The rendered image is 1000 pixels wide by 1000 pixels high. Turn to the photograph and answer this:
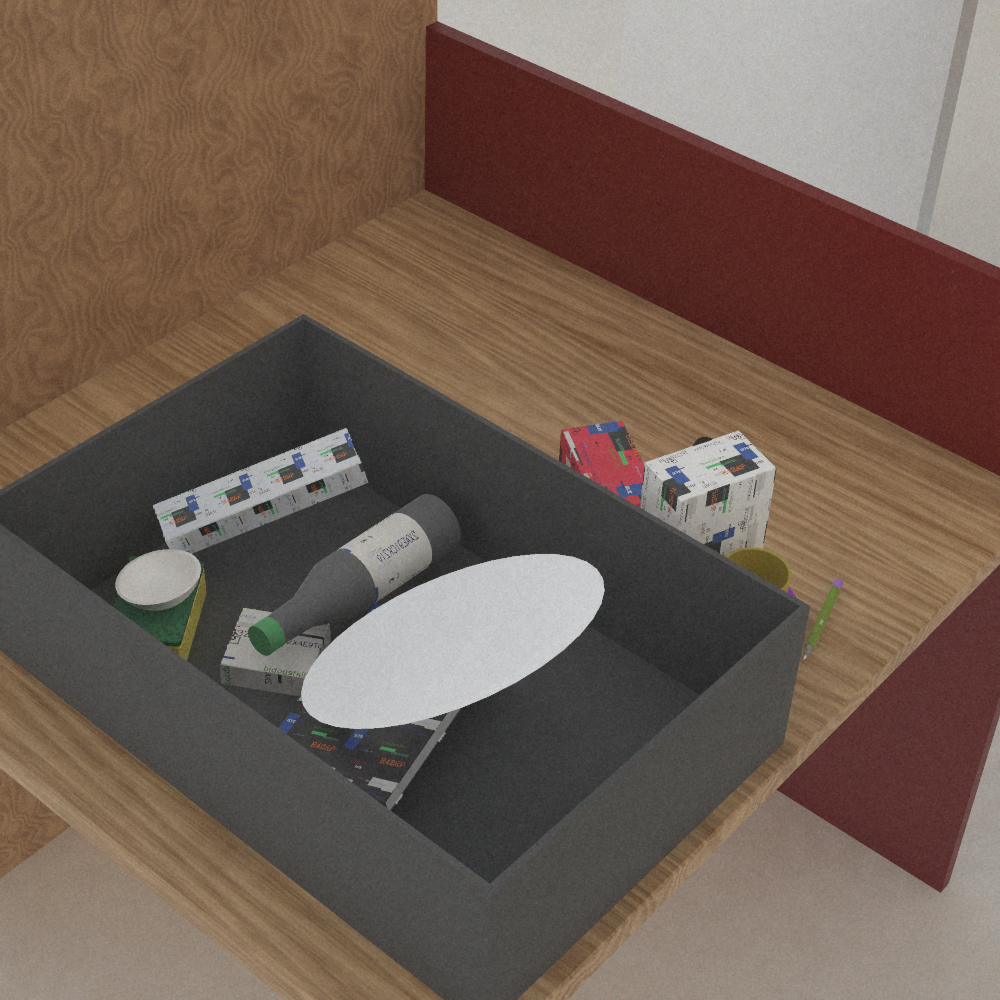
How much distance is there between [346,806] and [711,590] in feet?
1.304

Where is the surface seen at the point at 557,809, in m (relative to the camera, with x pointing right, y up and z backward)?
(0.049, -0.263, -1.605)

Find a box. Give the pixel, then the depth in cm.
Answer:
(261, 493), 173.6 cm

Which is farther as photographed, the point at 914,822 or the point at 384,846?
the point at 914,822

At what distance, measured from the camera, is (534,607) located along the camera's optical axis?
5.066 ft

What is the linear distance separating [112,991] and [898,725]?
3.218 ft

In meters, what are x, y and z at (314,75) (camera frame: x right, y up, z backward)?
(-0.206, 0.472, -2.096)

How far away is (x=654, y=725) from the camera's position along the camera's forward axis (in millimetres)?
1681

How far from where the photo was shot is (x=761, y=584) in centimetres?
158.2

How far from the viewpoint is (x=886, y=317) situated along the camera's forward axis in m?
1.963

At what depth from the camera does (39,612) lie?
162.5 centimetres

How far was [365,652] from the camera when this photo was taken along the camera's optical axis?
1.569 meters

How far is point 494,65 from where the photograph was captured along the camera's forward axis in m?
2.165

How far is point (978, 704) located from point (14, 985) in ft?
3.824

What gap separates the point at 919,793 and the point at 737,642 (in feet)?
2.478

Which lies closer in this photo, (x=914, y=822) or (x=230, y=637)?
(x=230, y=637)

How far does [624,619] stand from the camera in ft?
5.684

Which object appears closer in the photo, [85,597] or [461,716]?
[85,597]

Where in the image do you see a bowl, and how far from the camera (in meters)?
(158, 579), 1.736 meters
